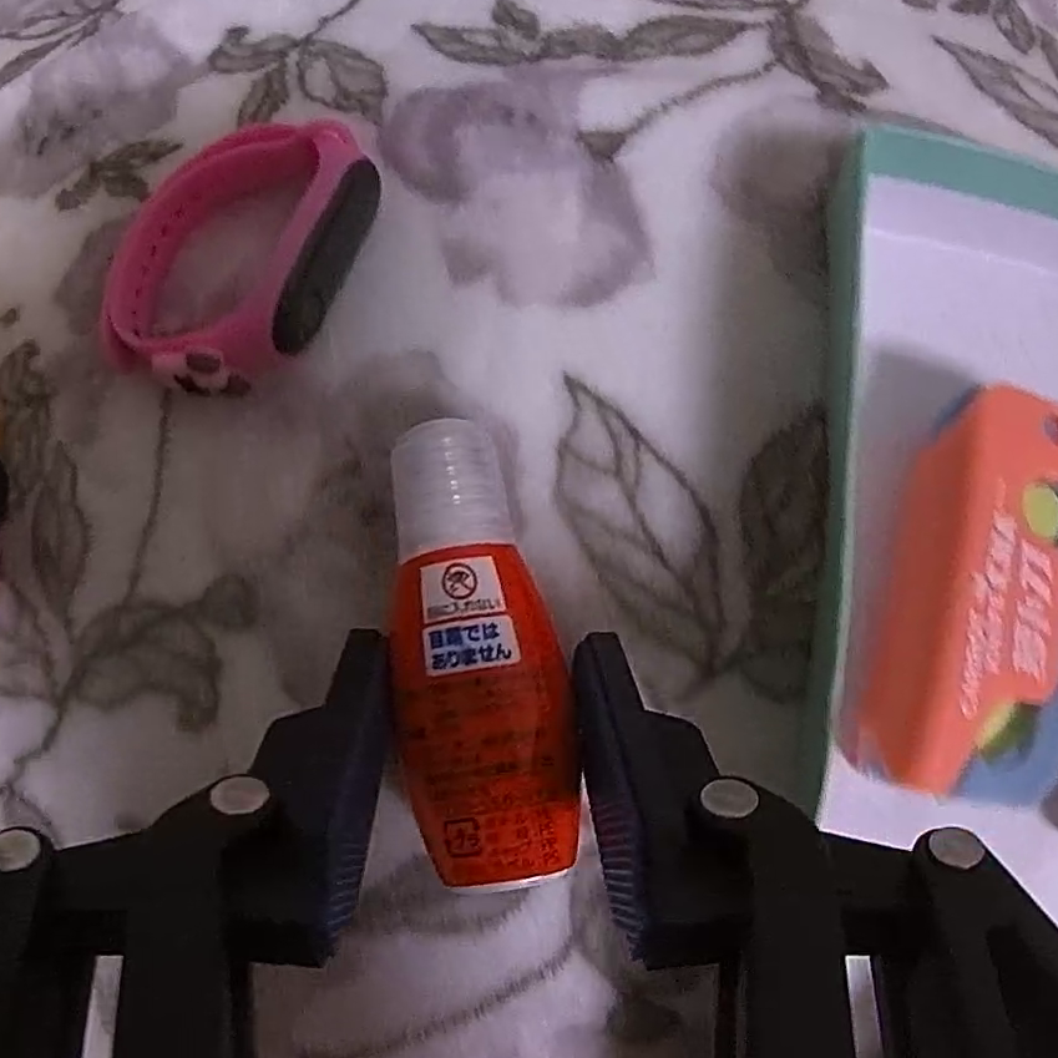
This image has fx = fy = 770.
The orange glue bottle at <476, 661> width? Report lengths in meters. Tell me briefly.
The width across the orange glue bottle at <476, 661> works out to 0.025 m.
distance from camera to the orange glue bottle at <476, 661>? Report lengths in meters. Tell me briefly.
The orange glue bottle at <476, 661> sits 0.108 m from the camera.
